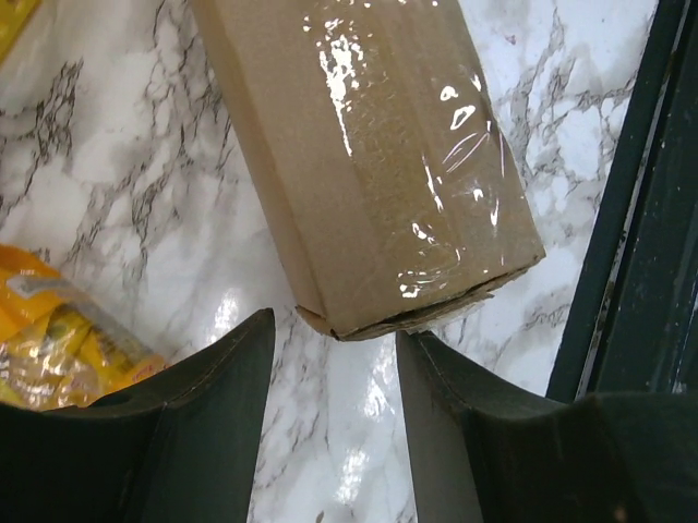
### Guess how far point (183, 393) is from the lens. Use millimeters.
78 mm.

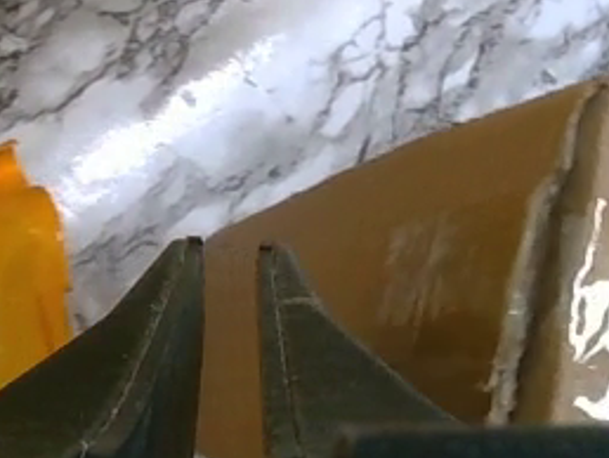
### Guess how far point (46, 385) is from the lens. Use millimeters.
89 mm.

